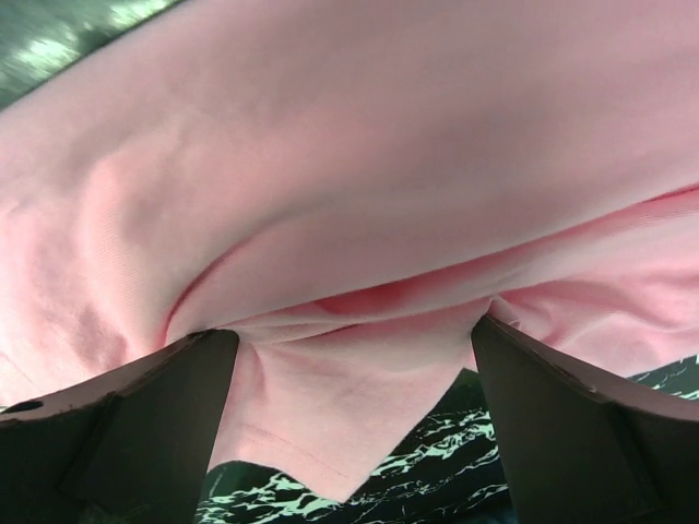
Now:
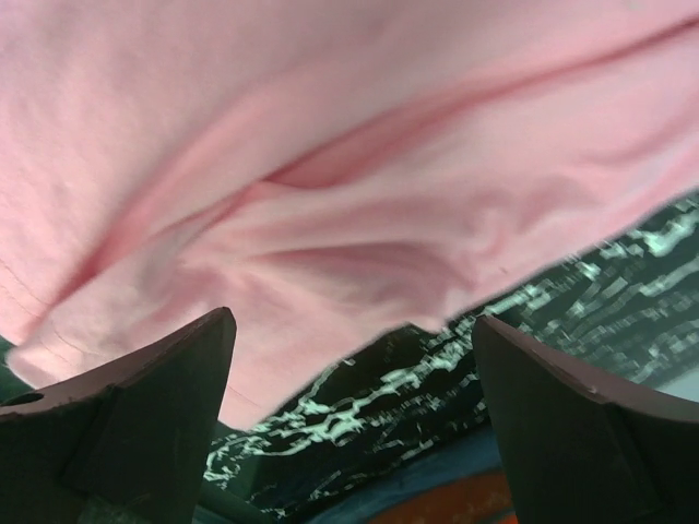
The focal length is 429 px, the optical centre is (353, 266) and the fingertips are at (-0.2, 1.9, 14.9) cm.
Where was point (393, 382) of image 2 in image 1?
[380, 467]
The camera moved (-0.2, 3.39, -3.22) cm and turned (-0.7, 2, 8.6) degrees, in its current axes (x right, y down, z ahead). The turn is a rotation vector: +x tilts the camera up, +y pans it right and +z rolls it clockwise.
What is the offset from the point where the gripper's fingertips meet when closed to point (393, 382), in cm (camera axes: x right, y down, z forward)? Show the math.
In image 1: (380, 467)
Lens distortion: small
With the camera's turn undone = (380, 467) rotated by (0.7, -2, -8.6) degrees = (394, 455)
Parallax in y = 455 - 382 = 73 px
Pixels from centre = 455 - 266 = 189 px
Depth = (focal length * move down - pixels from centre * move ahead) / parallax = (429 * 3.39 - 189 * (-3.22)) / 73 = (1454.31 - (-608.58)) / 73 = 2062.89 / 73 = 28.3 cm
Right of the camera = (x - centre x) * depth / focal length = (393 - 353) * 28.3 / 429 = 2.6 cm
Down from the camera = (y - centre y) * depth / focal length = (382 - 266) * 28.3 / 429 = 7.7 cm
Offset = (right, down, depth) - fingertips = (2.6, 7.7, 28.3) - (-0.2, 1.9, 14.9) = (2.8, 5.8, 13.4) cm
Would the fingertips close on that exact spot? no
